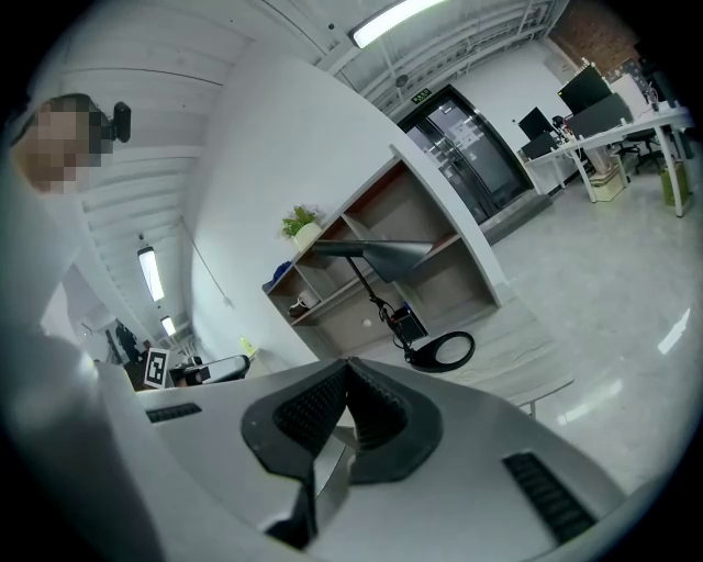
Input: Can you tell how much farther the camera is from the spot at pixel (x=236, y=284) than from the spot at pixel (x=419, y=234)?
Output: Approximately 77 centimeters
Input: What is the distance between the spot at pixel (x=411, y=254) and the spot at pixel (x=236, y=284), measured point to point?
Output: Approximately 155 centimeters
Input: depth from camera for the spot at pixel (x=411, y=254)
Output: Approximately 35 centimeters
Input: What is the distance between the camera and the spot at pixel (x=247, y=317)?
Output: Approximately 148 centimeters
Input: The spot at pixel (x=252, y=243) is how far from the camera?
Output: Approximately 103 centimeters
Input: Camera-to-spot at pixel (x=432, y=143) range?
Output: Approximately 240 centimeters
